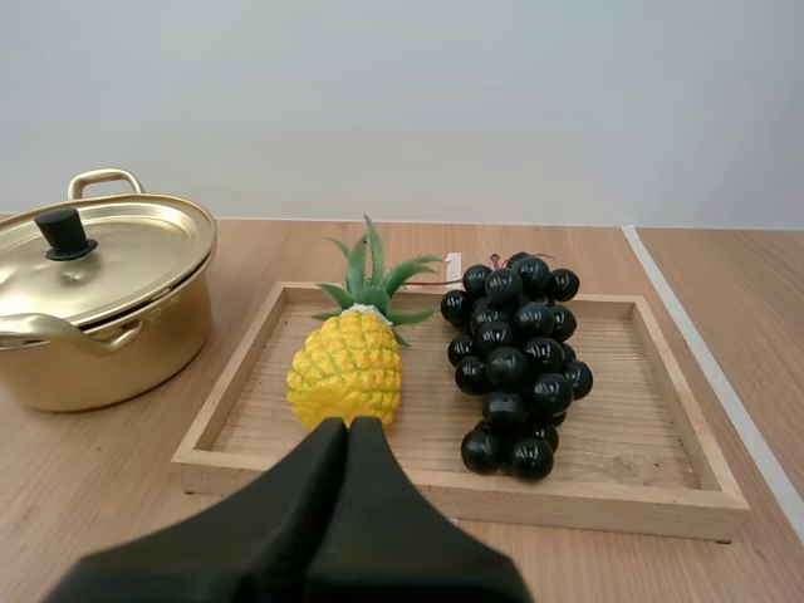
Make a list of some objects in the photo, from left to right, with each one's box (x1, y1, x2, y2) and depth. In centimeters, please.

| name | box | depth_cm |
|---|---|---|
| gold metal pot | [0, 170, 216, 411] | 26.6 |
| wooden tray | [173, 283, 749, 540] | 24.6 |
| yellow toy pineapple | [286, 217, 440, 430] | 22.4 |
| black grape bunch | [441, 251, 593, 480] | 23.4 |

